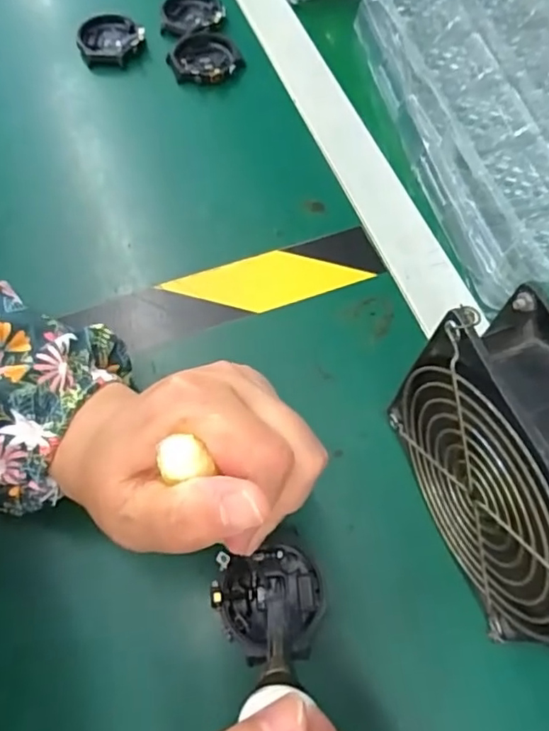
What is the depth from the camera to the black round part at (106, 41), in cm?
44.7
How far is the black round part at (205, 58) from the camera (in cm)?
44.4
